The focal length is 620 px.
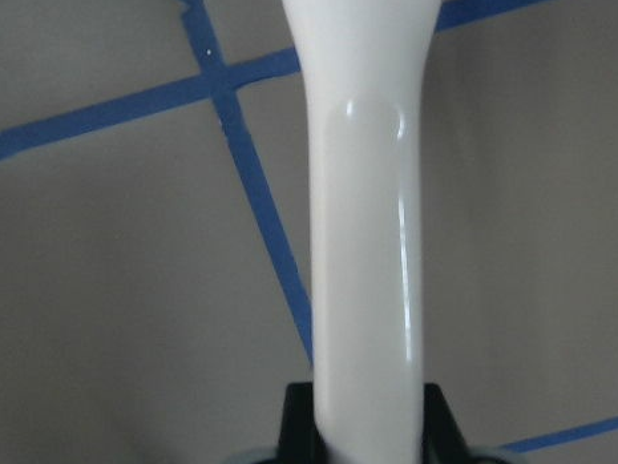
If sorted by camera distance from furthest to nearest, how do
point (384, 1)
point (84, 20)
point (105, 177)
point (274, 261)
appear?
1. point (274, 261)
2. point (105, 177)
3. point (84, 20)
4. point (384, 1)

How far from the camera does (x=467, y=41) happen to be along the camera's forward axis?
0.226m

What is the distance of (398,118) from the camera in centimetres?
12.8

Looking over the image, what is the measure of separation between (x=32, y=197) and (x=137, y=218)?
0.136 ft

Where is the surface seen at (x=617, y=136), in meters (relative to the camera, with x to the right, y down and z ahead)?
(0.127, -0.039, 0.251)

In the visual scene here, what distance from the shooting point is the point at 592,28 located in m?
0.227

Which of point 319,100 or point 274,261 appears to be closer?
point 319,100

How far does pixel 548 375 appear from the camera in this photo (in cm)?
31.9

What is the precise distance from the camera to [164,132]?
0.777ft

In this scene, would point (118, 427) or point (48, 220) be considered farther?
point (118, 427)

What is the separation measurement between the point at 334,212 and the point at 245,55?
11.5 centimetres

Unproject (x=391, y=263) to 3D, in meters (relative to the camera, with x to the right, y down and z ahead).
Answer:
(0.017, 0.007, 0.129)

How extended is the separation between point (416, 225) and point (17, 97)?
168 mm

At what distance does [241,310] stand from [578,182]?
0.158 m

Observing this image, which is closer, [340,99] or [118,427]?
[340,99]

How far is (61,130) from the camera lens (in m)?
0.234

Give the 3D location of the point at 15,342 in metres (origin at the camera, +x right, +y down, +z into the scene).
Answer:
(-0.133, 0.050, 0.284)

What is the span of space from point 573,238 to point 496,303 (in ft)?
0.151

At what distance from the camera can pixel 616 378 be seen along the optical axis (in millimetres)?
324

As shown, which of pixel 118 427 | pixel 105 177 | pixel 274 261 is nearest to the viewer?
pixel 105 177

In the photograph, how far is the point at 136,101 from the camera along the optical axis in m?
0.230

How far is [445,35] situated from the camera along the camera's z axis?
224 millimetres

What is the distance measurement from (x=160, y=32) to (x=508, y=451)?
0.283 m
